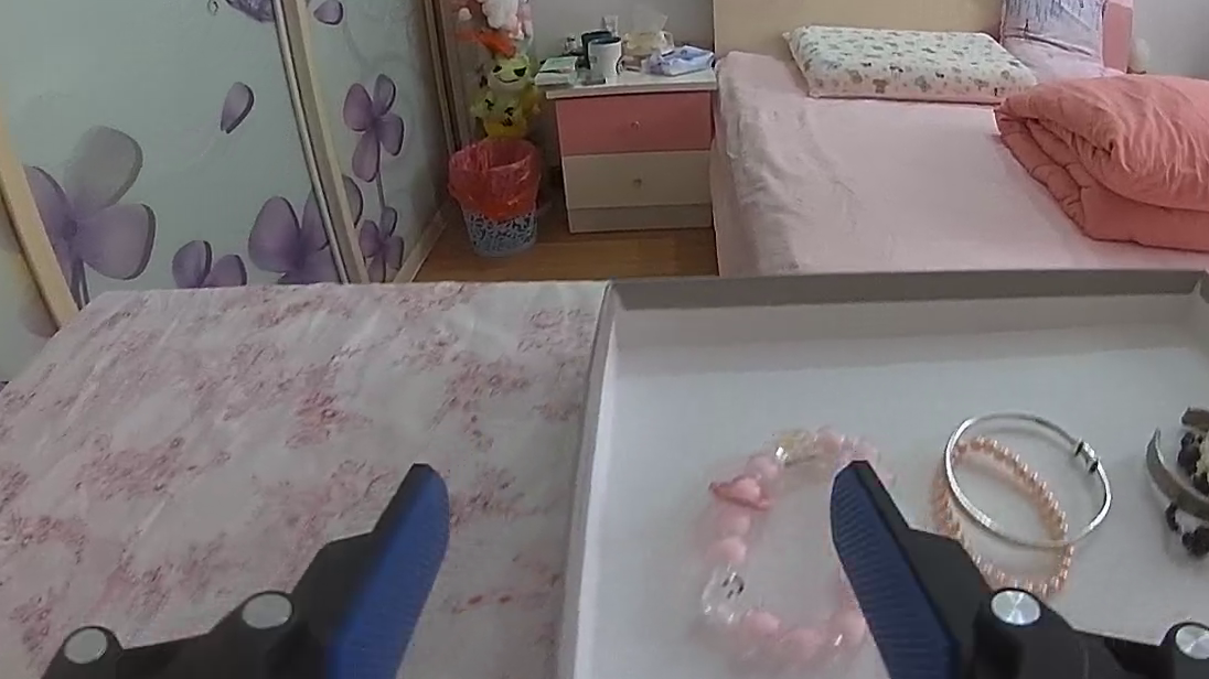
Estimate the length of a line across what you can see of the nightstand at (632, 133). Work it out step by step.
Real size ≈ 44.7 cm
Endpoints: (630, 74), (637, 229)
Size in pixels = sqrt((637 - 630)^2 + (229 - 74)^2) = 155 px
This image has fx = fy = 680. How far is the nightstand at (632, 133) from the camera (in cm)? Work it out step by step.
Depth = focal length * real size / size in pixels = 680 * 44.7 / 155 = 196.1 cm
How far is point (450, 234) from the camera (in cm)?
206.1
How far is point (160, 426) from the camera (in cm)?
26.8
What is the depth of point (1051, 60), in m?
1.643
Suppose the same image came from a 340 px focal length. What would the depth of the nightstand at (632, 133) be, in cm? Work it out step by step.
Depth = focal length * real size / size in pixels = 340 * 44.7 / 155 = 98.1 cm
